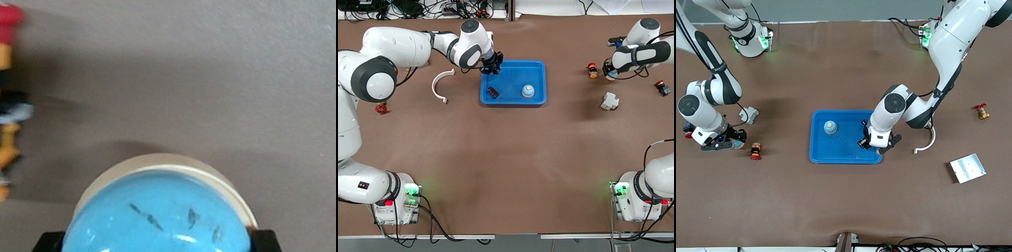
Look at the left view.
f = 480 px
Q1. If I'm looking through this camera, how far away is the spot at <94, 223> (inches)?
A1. Roughly 5.3 inches

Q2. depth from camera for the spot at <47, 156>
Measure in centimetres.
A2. Roughly 20.3 centimetres

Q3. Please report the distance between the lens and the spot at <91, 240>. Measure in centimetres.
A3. Roughly 13.4 centimetres

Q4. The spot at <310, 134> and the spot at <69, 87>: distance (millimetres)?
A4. Roughly 102 millimetres

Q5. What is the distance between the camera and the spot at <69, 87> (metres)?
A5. Roughly 0.198 metres

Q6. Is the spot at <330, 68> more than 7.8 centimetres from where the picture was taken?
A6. Yes

